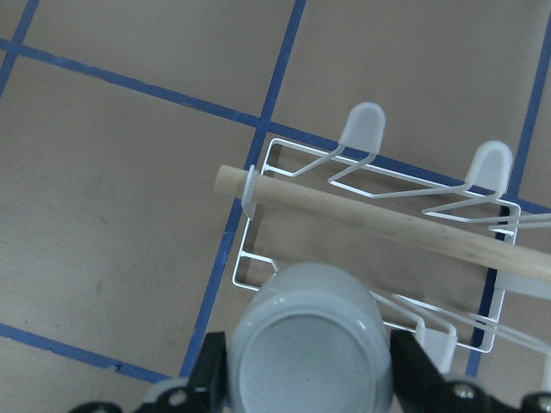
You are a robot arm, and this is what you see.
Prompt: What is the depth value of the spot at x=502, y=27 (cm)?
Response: ~37 cm

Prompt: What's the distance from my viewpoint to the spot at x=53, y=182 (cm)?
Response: ~35 cm

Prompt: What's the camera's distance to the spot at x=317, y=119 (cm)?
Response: ~36 cm

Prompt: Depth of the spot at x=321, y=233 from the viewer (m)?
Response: ~0.35 m

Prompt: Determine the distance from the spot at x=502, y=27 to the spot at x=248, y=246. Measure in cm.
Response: ~31 cm

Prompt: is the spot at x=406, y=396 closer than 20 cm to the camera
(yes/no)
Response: yes

